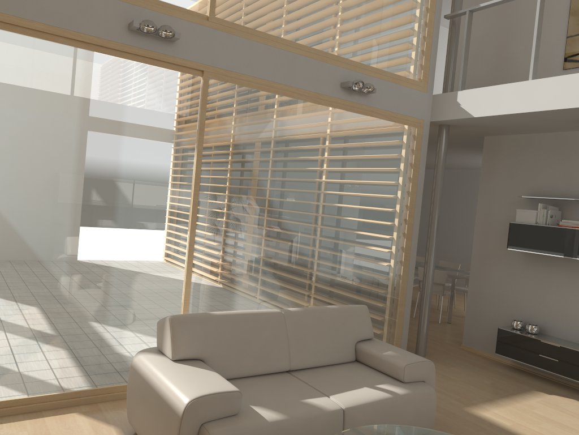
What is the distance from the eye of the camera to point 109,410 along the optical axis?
3.70 meters

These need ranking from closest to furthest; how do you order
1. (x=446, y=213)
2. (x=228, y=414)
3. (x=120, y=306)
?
(x=228, y=414)
(x=120, y=306)
(x=446, y=213)

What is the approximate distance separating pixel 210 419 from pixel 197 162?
6.86 ft

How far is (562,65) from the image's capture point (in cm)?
557

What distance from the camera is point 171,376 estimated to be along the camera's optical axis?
2.97 metres

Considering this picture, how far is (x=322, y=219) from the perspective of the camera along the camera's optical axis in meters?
4.90

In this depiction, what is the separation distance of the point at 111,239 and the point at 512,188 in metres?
4.59

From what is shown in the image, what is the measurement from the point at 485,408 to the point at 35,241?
3947 mm

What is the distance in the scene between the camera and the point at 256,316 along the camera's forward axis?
11.8 feet

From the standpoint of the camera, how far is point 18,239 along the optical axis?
345cm

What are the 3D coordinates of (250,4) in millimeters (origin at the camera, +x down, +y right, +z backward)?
(-1813, -330, -4271)

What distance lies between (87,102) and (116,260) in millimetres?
1184

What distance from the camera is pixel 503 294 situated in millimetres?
5991

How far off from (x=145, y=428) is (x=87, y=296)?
1.15 meters

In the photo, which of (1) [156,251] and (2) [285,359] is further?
(1) [156,251]

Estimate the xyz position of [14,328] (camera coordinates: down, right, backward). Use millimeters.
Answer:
(770, -1907, -3476)

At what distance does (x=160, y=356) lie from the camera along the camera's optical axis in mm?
3275

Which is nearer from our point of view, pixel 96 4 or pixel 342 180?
pixel 96 4

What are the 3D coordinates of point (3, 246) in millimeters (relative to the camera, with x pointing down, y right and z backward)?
(193, -1940, -3396)

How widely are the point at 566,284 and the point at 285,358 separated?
351 centimetres

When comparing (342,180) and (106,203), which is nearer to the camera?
(106,203)

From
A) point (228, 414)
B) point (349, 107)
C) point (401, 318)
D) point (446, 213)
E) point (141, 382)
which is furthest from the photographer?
point (446, 213)

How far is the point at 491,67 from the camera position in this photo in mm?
6307
